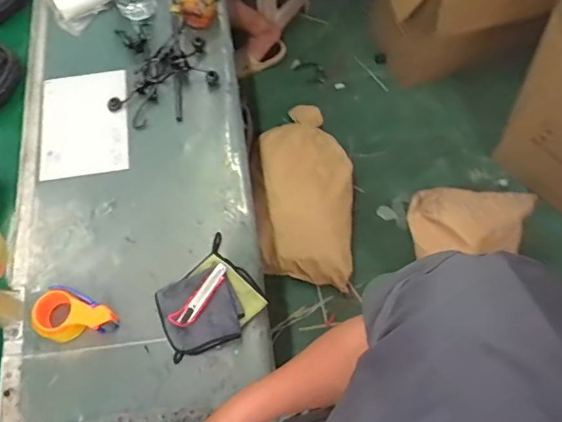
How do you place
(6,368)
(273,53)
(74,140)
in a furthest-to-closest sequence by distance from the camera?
(273,53) → (74,140) → (6,368)

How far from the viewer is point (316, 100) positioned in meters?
2.164

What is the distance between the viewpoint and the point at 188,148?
44.69 inches

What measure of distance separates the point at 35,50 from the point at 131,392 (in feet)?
2.983

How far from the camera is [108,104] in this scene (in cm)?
118.5

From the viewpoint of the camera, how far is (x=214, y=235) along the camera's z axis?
1.056 metres

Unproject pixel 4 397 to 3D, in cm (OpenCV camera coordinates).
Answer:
(-53.4, 35.9, 91.0)

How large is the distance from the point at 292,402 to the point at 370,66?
179.4 cm

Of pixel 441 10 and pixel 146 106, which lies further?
pixel 441 10

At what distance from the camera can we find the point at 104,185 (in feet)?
3.587

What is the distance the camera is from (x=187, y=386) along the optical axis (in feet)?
3.048

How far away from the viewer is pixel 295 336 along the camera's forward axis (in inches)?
65.14

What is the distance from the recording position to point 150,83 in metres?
1.186

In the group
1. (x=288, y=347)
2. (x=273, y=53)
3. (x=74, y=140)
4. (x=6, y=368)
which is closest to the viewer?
(x=6, y=368)

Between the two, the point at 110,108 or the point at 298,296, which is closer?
the point at 110,108

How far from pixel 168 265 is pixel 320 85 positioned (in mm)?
1357

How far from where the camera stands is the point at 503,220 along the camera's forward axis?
155.7cm

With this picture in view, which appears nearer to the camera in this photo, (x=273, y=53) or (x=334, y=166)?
(x=334, y=166)

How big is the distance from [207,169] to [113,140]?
0.248m

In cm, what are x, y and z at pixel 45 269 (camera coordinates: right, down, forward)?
(-49.9, 12.3, 100.3)

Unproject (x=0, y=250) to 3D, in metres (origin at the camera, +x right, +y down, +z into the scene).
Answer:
(-0.455, 0.064, 0.764)

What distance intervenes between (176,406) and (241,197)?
45.7cm

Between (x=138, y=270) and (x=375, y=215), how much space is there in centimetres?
102.3
